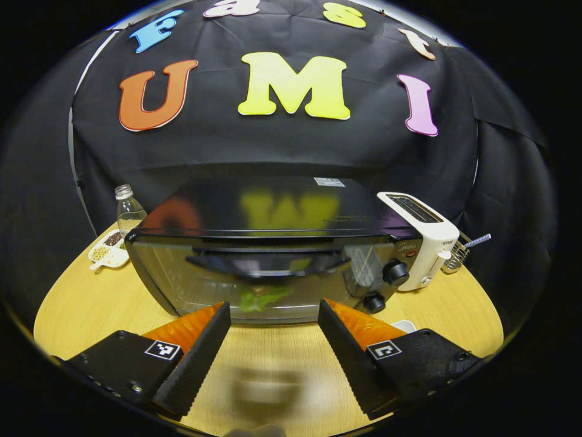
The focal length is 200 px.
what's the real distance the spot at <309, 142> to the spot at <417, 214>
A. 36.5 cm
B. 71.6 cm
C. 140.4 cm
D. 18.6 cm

A

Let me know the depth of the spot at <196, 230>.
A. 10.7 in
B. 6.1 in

B

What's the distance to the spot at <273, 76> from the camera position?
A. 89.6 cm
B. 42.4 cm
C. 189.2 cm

B

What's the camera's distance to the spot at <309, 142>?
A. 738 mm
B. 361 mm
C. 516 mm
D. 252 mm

C

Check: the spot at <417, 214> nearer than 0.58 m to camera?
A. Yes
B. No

A

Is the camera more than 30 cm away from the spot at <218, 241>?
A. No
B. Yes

A

